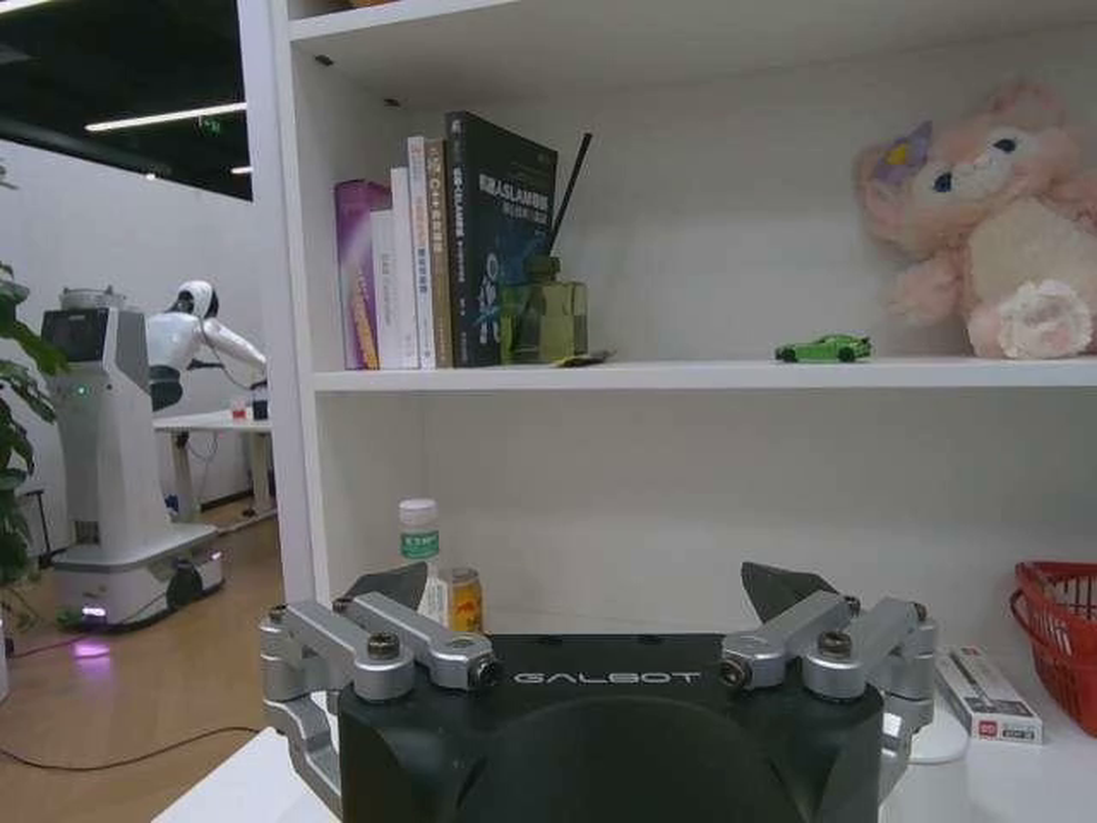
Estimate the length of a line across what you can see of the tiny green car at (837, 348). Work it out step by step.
Physical size: about 8.0 cm
Opposite edges: (777, 348), (871, 348)
Apparent size = 871 - 777 = 94 px
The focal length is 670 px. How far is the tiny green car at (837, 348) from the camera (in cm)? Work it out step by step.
Depth = focal length * physical size / apparent size = 670 * 8.0 / 94 = 57.0 cm
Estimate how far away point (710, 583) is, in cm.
85.0
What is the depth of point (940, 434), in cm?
75.1
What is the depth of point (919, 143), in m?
0.67
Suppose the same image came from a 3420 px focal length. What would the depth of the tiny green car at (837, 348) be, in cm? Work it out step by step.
Depth = focal length * physical size / apparent size = 3420 * 8.0 / 94 = 291.1 cm
